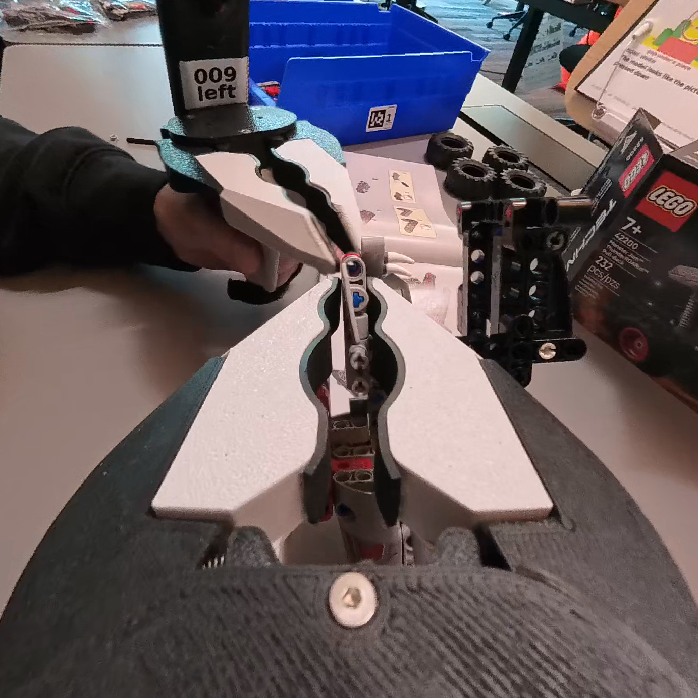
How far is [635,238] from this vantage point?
0.282 m

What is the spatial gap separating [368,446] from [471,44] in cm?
56.8

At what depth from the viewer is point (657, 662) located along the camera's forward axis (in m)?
0.051

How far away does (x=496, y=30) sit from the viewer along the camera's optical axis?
3869 millimetres

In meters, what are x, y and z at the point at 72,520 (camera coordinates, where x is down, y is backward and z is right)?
(0.025, -0.065, -0.042)

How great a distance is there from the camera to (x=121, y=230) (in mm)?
287

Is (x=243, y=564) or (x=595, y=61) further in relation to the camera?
(x=595, y=61)

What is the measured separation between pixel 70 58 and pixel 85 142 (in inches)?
16.45

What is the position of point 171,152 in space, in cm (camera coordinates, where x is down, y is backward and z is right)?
(-10.2, -20.0, -9.0)

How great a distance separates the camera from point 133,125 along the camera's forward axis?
0.450m

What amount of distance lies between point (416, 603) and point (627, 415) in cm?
30.8

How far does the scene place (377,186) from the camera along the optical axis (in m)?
0.436

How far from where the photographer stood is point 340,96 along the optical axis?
0.426 m

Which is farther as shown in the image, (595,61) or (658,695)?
(595,61)

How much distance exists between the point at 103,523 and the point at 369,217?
34.6 cm

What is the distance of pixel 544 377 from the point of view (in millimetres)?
305

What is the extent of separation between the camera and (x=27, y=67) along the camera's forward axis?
0.501 metres

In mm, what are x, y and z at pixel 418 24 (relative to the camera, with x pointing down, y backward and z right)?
(-471, -546, 101)

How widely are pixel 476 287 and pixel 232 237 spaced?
15.4 centimetres

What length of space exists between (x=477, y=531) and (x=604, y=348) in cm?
33.0
